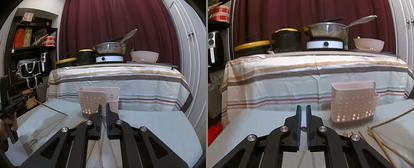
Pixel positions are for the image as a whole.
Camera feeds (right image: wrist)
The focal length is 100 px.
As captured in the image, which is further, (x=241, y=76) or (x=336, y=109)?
(x=241, y=76)

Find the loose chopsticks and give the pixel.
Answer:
(388, 147)

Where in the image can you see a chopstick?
[303,128]

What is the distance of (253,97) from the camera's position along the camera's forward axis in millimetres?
514

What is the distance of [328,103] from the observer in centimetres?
53.1

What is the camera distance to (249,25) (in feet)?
2.66

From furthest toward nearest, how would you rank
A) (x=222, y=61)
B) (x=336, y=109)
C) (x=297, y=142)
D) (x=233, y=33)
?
(x=233, y=33) → (x=222, y=61) → (x=336, y=109) → (x=297, y=142)

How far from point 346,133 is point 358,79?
29.7 cm

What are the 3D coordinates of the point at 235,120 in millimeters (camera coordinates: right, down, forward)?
(-322, 157, 344)

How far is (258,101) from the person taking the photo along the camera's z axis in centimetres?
52.0

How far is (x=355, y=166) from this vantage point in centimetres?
4.8

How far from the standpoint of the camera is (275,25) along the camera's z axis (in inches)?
33.88

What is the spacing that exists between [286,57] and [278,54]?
2.23 inches

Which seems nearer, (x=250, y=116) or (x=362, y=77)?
(x=250, y=116)

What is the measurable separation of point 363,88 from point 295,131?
10.94 inches

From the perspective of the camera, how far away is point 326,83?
1.647ft

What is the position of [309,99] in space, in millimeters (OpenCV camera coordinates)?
(-7, 80, 529)

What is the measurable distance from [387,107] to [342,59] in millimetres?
340

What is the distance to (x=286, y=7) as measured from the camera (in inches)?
32.69
